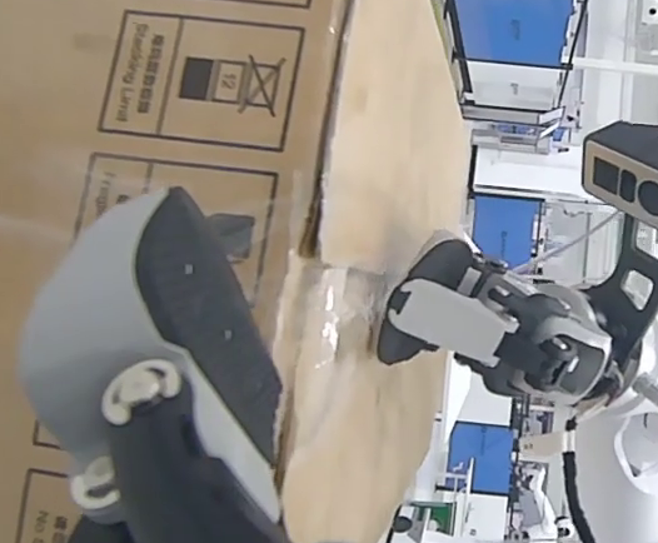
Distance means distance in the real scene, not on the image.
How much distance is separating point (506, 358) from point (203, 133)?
153 mm

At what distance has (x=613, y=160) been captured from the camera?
26.2cm

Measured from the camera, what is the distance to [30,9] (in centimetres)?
18.4

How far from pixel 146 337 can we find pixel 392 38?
0.145 metres

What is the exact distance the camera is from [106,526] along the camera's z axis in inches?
3.58

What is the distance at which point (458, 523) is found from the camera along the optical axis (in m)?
4.912

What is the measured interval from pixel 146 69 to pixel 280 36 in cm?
3.7

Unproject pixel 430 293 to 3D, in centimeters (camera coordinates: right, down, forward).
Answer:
(4.0, 0.9, 23.6)

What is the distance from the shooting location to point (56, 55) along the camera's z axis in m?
0.180

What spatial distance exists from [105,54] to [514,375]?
191 mm

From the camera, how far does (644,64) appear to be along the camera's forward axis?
5823mm

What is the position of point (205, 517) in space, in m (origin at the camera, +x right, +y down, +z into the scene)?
(-0.013, 0.028, 0.076)

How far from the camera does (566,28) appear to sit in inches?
154.90

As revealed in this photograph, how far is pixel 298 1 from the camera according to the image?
16.2 centimetres

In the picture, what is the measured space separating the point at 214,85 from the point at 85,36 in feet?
0.132

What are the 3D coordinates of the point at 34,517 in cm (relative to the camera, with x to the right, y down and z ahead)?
(-6.8, 5.8, 16.9)

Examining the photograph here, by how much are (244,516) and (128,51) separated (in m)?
0.138

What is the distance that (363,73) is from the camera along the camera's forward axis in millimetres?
178
